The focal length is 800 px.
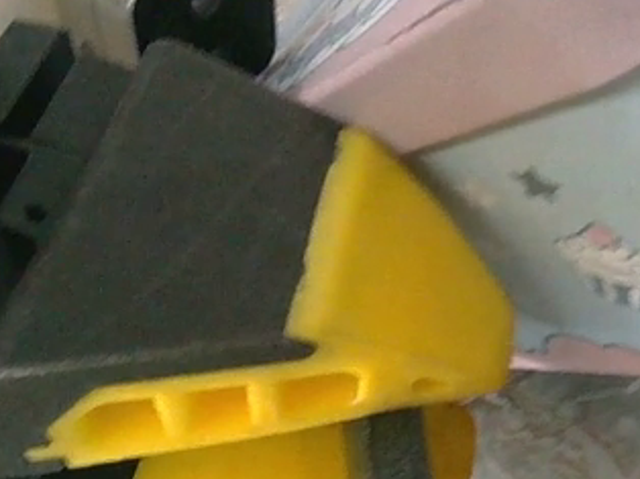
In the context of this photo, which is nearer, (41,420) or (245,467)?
(41,420)

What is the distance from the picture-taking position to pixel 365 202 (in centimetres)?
9.9

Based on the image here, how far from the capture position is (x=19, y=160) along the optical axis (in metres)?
0.109

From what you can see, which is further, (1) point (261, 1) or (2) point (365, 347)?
(1) point (261, 1)

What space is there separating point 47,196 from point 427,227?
48mm

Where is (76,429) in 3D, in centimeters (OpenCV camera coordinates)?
(-2.8, 2.2, 9.4)

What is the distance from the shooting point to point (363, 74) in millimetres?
98

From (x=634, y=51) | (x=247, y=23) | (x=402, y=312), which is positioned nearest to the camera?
(x=634, y=51)

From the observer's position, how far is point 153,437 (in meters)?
0.097

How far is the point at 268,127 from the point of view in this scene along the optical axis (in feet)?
0.342

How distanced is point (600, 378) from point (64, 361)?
132mm

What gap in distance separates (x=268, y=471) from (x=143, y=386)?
0.153ft

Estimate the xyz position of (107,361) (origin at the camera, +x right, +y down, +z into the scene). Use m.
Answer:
(-0.022, 0.013, 0.085)

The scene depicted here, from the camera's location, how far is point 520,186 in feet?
0.323

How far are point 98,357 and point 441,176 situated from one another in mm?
49

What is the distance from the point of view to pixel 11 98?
0.111 meters

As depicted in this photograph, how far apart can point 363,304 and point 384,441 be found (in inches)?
1.03

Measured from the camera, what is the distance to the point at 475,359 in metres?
0.107

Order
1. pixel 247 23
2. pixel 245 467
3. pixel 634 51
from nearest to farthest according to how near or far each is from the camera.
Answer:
pixel 634 51, pixel 245 467, pixel 247 23

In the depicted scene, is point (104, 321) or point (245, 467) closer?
point (104, 321)

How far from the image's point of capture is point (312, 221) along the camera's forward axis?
96 mm

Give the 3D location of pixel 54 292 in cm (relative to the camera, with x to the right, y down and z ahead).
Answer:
(-2.9, 0.6, 8.9)
